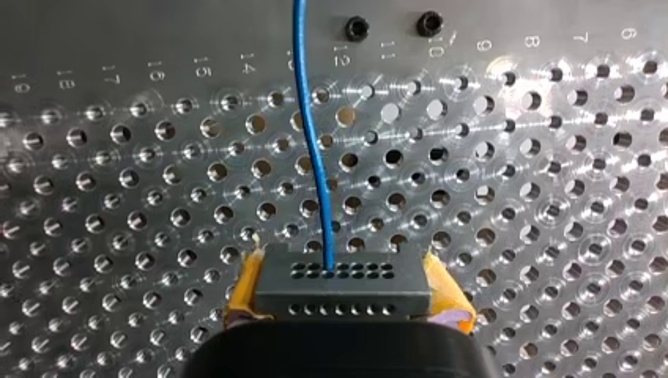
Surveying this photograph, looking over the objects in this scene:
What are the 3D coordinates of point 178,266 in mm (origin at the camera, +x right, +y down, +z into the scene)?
(-75, 31, 226)

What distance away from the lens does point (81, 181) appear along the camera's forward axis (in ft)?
0.71

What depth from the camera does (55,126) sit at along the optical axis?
211 millimetres

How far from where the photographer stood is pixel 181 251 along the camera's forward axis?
0.22m

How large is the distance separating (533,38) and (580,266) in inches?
4.19

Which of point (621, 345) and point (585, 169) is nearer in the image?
point (585, 169)

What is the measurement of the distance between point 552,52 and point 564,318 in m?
0.12

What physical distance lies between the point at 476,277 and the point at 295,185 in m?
0.10

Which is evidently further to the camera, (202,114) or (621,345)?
(621,345)

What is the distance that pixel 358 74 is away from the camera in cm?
20.4

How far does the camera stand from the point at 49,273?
22.8cm

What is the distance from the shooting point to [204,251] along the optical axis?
0.733ft

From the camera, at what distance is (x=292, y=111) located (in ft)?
0.68

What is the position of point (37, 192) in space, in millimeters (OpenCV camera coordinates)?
(-137, -4, 218)

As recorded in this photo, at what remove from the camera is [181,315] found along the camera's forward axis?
0.766 ft

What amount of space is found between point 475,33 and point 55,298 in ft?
0.75

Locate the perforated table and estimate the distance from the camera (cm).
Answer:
(552,197), 21.5 cm
